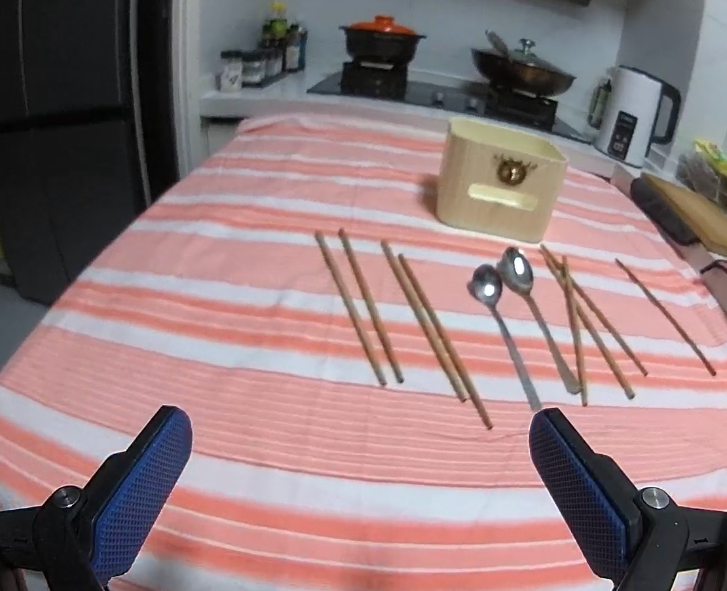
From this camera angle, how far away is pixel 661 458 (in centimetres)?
26.3

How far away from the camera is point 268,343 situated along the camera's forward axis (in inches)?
13.34

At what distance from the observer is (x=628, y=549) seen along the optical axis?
54mm

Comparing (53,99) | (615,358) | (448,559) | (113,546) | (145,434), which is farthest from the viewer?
(53,99)

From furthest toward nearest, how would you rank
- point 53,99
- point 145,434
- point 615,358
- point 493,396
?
point 53,99 → point 615,358 → point 493,396 → point 145,434

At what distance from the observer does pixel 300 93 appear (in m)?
0.906

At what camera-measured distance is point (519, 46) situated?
116.3 centimetres

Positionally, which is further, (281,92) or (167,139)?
(281,92)

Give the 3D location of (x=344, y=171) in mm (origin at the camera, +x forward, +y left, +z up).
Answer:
(647, 32, 205)

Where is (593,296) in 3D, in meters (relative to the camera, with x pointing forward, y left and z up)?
(0.445, -0.285, -0.001)

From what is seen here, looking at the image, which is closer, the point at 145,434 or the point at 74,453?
the point at 145,434

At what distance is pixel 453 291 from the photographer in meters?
0.423

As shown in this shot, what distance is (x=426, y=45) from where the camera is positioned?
3.993ft

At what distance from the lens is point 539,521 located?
0.224m

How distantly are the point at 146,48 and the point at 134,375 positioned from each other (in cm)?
81.8

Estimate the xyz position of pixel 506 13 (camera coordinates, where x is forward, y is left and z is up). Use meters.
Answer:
(1.096, -0.503, 0.981)

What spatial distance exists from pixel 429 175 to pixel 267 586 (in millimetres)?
635

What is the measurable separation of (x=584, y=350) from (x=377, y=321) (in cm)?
21.7

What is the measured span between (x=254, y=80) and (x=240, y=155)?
417mm

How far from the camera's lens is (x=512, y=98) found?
1.005 meters

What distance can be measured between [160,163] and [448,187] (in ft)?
2.469

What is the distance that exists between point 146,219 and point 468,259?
42.3cm

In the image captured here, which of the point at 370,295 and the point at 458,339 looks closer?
the point at 458,339
